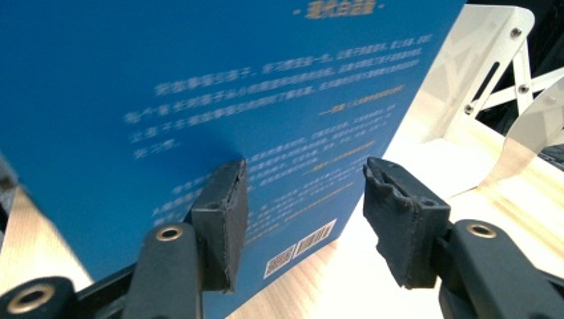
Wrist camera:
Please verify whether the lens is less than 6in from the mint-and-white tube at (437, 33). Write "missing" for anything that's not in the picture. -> missing
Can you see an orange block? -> No
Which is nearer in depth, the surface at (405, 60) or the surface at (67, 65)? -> The surface at (67, 65)
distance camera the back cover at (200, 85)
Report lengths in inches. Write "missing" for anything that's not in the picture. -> 3.5in
